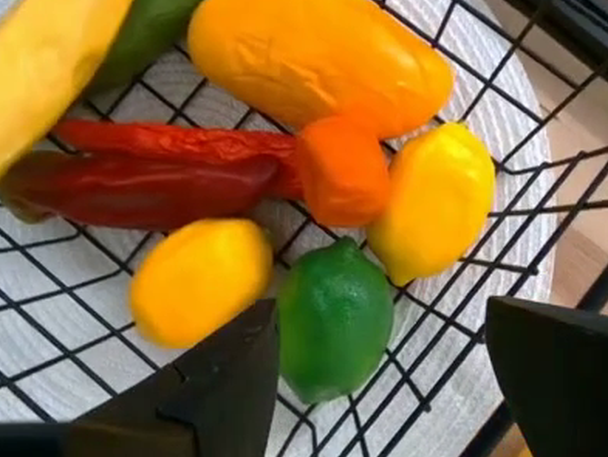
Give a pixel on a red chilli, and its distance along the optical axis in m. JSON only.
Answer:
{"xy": [144, 185], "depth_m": 0.217}

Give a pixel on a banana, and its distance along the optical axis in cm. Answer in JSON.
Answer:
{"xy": [5, 84], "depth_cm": 18.6}

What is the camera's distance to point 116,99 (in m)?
0.264

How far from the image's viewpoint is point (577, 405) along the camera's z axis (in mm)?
70

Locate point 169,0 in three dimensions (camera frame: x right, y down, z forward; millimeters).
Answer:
(-61, -104, 232)

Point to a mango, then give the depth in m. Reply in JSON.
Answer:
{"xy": [316, 53], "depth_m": 0.199}

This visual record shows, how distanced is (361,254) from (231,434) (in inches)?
5.67

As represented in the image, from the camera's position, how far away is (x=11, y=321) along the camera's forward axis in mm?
258

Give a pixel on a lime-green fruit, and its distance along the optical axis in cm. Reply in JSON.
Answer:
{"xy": [333, 316], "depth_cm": 19.5}

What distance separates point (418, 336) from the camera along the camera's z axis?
23.6cm

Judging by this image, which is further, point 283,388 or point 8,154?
point 283,388

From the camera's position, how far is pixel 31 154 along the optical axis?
23.0cm

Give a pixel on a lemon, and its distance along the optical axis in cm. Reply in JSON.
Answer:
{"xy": [435, 199], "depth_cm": 19.8}

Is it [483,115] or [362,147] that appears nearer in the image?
[362,147]

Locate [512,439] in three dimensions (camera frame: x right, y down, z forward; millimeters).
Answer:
(100, 100, 229)

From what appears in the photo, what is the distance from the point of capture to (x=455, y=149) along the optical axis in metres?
0.203

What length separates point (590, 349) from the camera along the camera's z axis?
0.070 meters

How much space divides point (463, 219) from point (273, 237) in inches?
3.70

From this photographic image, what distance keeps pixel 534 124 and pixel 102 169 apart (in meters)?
0.203

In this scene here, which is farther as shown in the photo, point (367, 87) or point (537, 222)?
point (537, 222)

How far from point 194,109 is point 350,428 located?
6.92 inches

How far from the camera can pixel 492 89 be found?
0.746 feet
